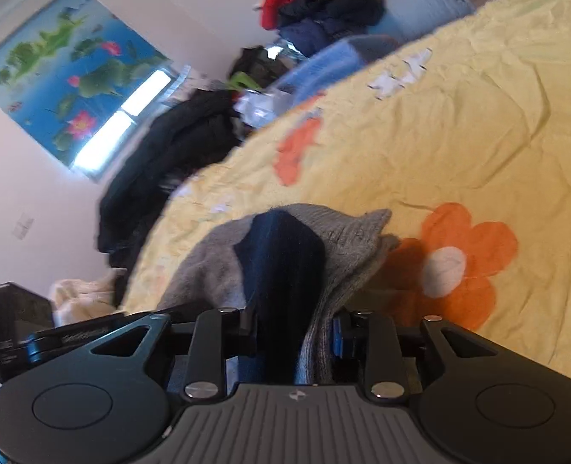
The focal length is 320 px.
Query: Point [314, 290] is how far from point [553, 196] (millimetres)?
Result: I'd say 152 mm.
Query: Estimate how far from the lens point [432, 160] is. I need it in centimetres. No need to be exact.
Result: 24 cm from the camera.
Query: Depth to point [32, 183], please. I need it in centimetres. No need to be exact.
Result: Around 164 cm.
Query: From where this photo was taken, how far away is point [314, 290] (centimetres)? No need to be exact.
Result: Looks like 13 cm.
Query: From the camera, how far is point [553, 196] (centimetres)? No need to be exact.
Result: Approximately 14 cm.
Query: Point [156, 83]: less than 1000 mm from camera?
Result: nope
